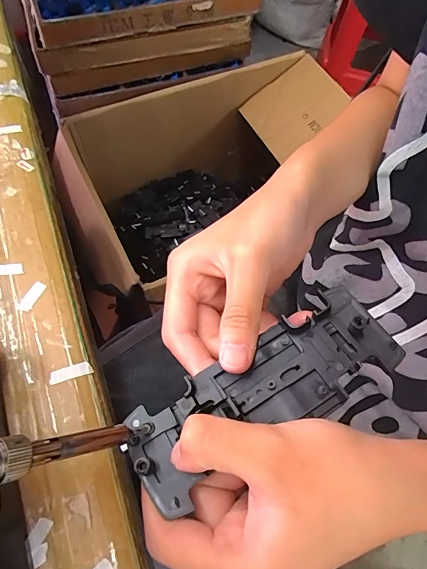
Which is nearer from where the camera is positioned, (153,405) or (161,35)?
(153,405)

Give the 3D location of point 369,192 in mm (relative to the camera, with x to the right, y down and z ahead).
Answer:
(118, -70, 288)

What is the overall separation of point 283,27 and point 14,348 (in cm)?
180.3

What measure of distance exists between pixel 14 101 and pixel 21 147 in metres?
0.044

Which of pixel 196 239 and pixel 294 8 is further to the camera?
pixel 294 8

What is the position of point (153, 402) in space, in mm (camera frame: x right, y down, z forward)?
(-56, 111, 361)

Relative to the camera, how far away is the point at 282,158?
90.1cm

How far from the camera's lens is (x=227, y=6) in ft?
2.630

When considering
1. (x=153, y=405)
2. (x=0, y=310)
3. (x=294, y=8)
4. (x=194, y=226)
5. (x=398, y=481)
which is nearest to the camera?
(x=398, y=481)

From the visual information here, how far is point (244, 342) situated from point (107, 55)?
838mm

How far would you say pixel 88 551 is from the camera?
147 millimetres

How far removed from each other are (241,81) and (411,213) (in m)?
0.760

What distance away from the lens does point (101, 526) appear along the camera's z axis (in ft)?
0.495

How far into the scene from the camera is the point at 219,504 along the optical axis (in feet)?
0.516

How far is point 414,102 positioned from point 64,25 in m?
0.742

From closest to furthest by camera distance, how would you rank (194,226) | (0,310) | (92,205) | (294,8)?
(0,310) → (92,205) → (194,226) → (294,8)

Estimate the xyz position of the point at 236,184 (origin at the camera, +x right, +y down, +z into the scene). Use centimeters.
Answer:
(6.6, -28.3, 107.9)

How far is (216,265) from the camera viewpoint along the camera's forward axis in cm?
19.6

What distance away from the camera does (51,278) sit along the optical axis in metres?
0.200

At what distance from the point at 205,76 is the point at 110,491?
2.963 ft

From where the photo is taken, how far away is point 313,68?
35.18 inches

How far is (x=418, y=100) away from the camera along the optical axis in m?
0.230

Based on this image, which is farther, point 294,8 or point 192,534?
point 294,8
